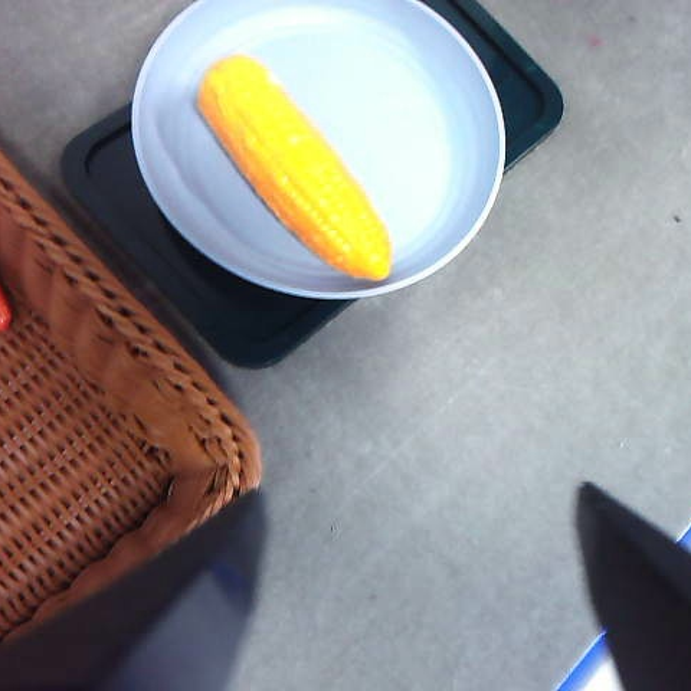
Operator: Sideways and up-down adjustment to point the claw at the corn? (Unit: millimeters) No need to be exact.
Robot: Left 79 mm and up 51 mm.
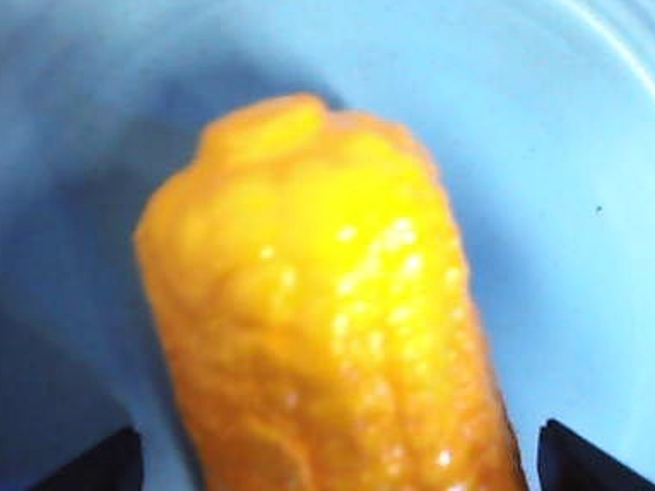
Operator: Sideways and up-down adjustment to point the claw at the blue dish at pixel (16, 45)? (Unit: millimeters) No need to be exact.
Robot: Left 49 mm and up 60 mm.
